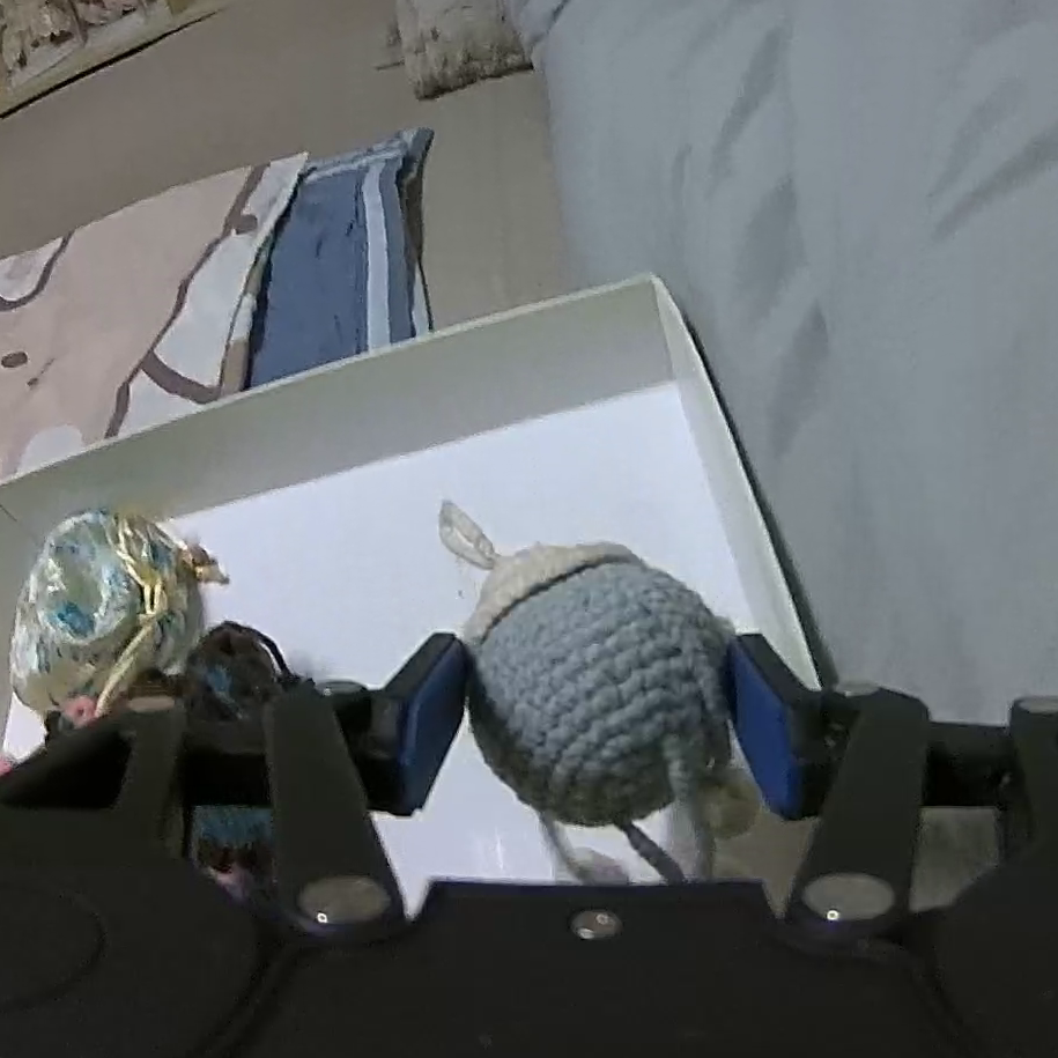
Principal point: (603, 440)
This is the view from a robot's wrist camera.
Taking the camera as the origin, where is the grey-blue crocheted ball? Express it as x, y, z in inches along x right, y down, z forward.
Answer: (-0.1, 1.4, 4.6)
